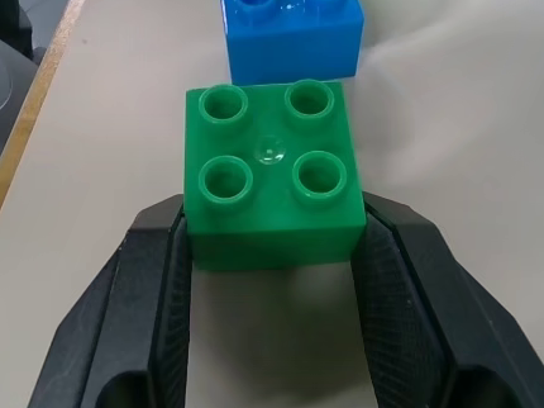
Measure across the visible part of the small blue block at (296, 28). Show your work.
Real span ≈ 3.1 cm
Opposite edges: (225, 37), (363, 21)
Span in the image = √((363 - 225)² + (37 - 21)²) = 139 px
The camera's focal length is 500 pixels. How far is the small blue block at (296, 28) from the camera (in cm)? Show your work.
Distance from the camera = focal length × real span / span in the image = 500 × 3.1 / 139 = 11.2 cm
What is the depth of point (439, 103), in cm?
12.4
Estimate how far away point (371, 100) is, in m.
0.13
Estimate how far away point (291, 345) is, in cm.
9.4
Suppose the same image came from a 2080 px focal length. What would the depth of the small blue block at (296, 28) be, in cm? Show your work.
Distance from the camera = focal length × real span / span in the image = 2080 × 3.1 / 139 = 46.4 cm
